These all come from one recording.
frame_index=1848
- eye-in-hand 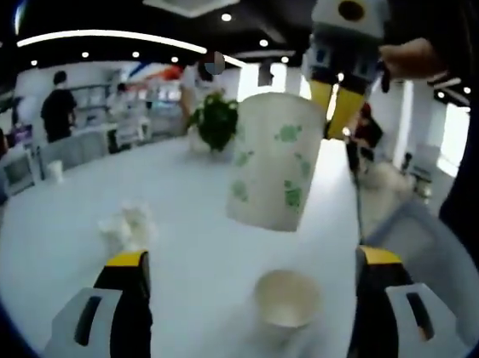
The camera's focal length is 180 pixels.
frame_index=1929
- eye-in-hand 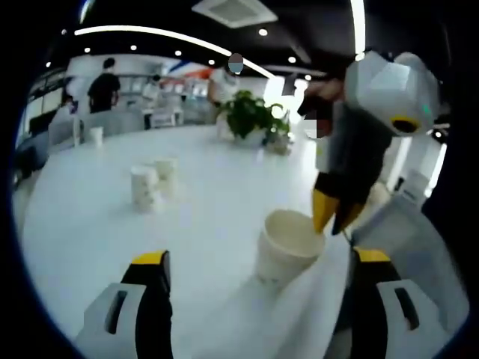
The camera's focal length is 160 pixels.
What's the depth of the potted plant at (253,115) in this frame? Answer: Around 723 millimeters
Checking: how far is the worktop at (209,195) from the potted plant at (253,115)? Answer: Around 512 millimeters
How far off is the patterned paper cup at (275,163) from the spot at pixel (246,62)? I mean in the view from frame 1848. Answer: Around 5763 millimeters
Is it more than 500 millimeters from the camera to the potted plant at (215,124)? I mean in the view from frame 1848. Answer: Yes
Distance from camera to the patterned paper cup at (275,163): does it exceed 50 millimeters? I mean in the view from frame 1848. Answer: Yes
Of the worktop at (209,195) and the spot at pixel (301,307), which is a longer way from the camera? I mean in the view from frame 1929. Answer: The worktop at (209,195)
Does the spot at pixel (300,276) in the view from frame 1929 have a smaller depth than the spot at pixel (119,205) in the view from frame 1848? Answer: Yes
